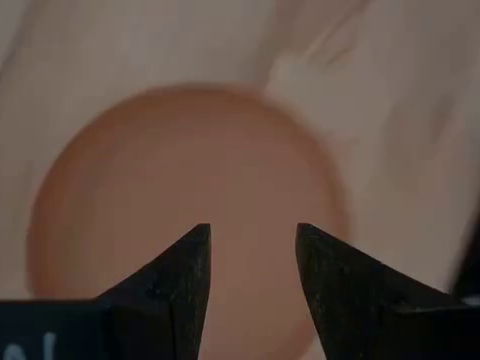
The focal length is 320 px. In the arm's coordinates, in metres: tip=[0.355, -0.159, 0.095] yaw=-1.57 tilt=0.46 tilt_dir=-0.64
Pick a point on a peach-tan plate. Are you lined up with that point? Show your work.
Peach-tan plate: pixel (186, 200)
Spot straight below the gripper: (199, 214)
Offset right in the image: about -0.009 m
Offset up in the image: about 0.009 m
Image right, in the arm's axes = (cos(yaw), sin(yaw)) = (cos(-1.57), sin(-1.57)) = (0.001, -1.000)
Image up, in the arm's axes = (-sin(yaw), cos(yaw)) = (1.000, 0.001)
Move = offset right * image right + offset up * image up = -0.009 * (0.001, -1.000) + 0.009 * (1.000, 0.001) = (0.009, 0.009) m
Target = tip + move = (0.355, -0.159) + (0.009, 0.009) = (0.364, -0.150) m
Length of the move = sqrt(0.009^2 + 0.009^2) = 0.013 m
Lined up (within 0.02 m)? 0.013 < 0.02, so yes
